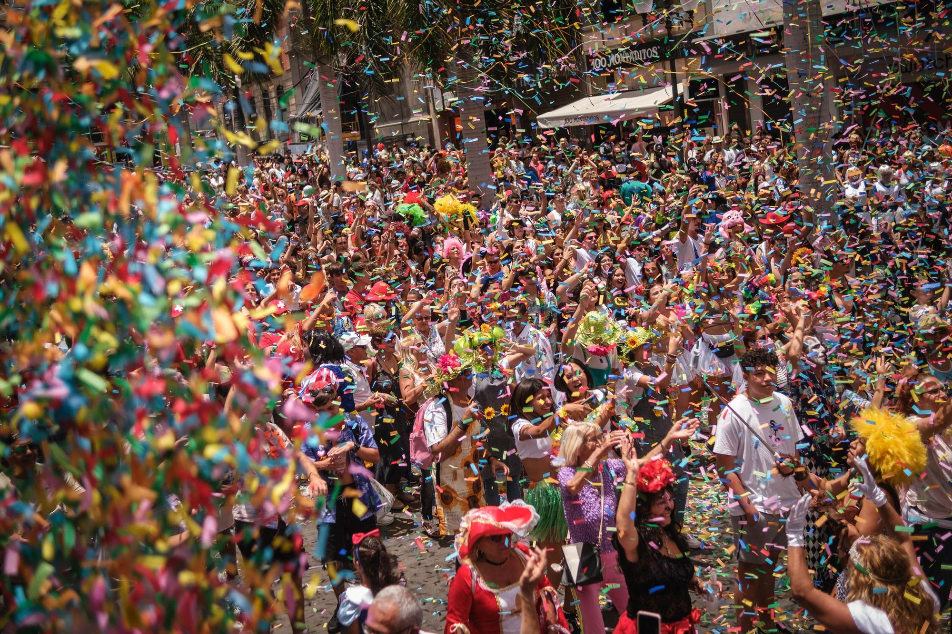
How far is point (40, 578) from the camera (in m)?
1.98
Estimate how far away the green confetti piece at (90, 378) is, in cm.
193.6
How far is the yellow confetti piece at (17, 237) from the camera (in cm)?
202.9
